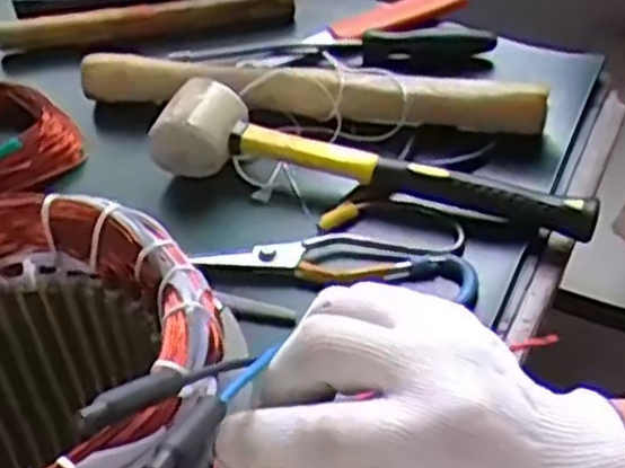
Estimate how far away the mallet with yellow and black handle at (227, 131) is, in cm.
55.6
